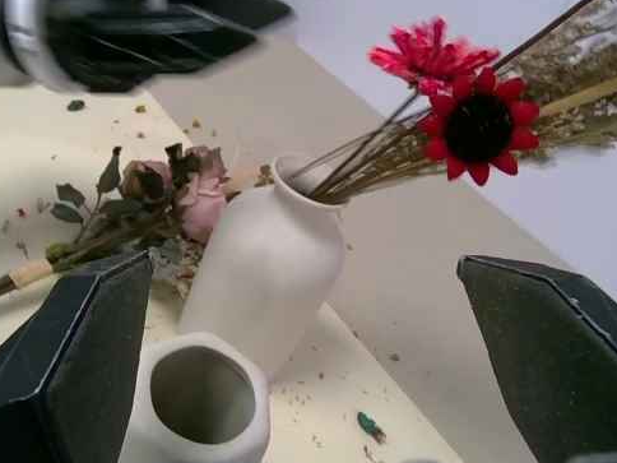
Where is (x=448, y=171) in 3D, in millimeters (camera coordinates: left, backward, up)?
(-57, -211, 25)

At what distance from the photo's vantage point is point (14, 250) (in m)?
0.325

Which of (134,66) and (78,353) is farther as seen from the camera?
(134,66)

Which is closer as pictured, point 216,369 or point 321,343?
point 216,369

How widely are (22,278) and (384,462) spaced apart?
0.255 m

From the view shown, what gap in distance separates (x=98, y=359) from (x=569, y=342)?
0.222 feet

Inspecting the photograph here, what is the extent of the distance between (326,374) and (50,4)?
0.287m

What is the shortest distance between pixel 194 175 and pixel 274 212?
11.1cm

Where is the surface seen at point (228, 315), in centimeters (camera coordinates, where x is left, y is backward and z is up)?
(4.5, -28.4, -4.8)

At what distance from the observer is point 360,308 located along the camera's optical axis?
443 mm

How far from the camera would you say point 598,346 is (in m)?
0.069

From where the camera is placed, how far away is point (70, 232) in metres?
0.357

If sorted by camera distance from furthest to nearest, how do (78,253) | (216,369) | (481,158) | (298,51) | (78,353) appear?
(298,51) > (78,253) > (481,158) > (216,369) > (78,353)

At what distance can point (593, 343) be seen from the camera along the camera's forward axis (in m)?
0.070

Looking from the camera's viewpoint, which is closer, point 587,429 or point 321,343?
point 587,429

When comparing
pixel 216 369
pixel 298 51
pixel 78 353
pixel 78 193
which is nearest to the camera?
pixel 78 353

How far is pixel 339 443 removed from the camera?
32.8 centimetres

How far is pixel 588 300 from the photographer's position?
7.5 centimetres

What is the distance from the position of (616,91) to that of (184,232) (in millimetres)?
256

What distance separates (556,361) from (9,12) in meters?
0.239

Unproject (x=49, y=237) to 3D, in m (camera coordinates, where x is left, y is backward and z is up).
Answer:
(0.186, -0.346, -0.005)

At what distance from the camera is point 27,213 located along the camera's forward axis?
354 millimetres

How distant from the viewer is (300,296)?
0.279 metres
